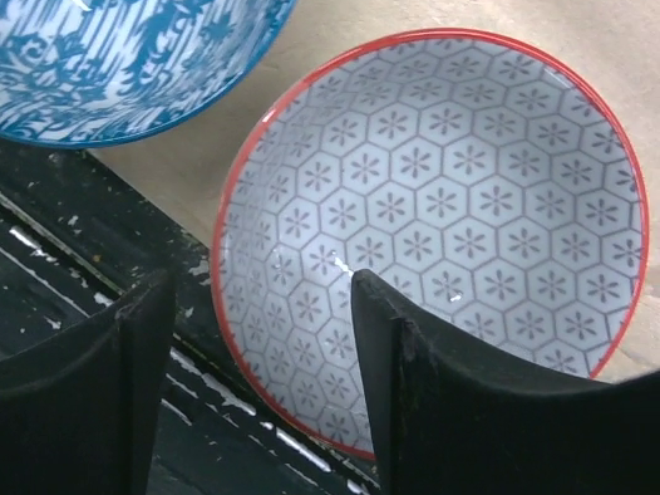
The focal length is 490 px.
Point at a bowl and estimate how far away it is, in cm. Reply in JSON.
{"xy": [505, 212], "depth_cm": 15.5}
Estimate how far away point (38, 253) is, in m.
0.184
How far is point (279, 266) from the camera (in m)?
0.167
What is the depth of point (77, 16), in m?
0.157
